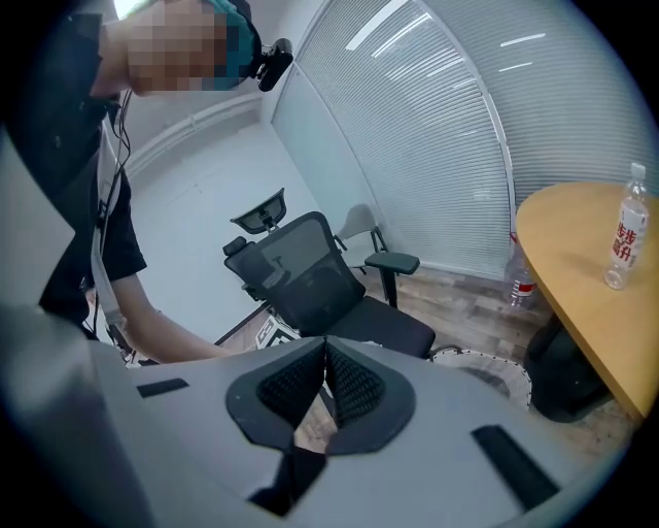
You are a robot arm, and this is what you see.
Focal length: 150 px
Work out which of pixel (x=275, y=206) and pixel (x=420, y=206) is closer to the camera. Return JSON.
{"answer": "pixel (x=275, y=206)"}
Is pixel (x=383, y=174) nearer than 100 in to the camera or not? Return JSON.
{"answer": true}
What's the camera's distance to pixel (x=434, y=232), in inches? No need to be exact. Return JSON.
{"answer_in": 45}
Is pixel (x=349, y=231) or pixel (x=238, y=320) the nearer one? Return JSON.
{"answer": "pixel (x=349, y=231)"}
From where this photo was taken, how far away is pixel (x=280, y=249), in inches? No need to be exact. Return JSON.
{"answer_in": 31}
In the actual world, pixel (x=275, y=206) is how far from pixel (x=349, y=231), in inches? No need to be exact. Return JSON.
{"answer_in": 34}
